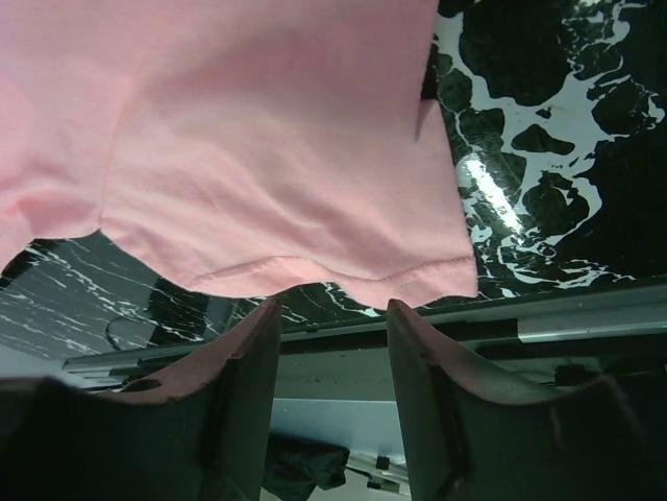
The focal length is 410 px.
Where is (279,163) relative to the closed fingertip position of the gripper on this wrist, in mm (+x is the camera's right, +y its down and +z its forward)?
(-20, -54, 7)

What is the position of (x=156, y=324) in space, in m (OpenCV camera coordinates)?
(-0.166, 0.063, 0.374)

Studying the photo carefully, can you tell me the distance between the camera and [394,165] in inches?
5.65

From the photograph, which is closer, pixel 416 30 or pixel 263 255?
pixel 416 30

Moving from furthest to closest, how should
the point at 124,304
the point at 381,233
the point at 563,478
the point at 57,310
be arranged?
the point at 57,310 → the point at 124,304 → the point at 381,233 → the point at 563,478

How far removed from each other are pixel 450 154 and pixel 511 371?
0.16 metres

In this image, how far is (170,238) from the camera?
0.21m

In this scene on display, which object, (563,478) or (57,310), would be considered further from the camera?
(57,310)

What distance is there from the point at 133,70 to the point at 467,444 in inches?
5.65

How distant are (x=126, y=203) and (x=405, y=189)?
13.6cm

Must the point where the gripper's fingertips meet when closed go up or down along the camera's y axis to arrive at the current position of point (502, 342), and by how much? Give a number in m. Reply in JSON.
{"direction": "down", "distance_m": 0.033}

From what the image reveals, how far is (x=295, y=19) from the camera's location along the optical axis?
0.352ft

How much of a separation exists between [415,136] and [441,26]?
0.04m

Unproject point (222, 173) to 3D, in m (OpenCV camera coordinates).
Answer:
(-0.047, -0.033, 0.168)

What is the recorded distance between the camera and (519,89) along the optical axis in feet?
0.36

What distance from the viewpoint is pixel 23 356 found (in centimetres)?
71.1

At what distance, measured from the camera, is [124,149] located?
0.553 feet

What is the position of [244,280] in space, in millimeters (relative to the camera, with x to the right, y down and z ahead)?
(-52, 14, 226)

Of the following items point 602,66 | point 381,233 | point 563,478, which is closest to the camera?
point 563,478

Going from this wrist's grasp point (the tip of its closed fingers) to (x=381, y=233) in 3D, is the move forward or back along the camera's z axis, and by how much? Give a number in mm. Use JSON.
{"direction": "forward", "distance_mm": 25}

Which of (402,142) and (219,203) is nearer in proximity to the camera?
(402,142)

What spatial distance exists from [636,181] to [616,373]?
133mm

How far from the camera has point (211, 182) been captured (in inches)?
6.87

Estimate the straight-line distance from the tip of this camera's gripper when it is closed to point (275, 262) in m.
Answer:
0.08

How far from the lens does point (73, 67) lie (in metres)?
0.14

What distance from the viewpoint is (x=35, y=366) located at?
742 millimetres

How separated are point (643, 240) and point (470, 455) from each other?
13.2 cm
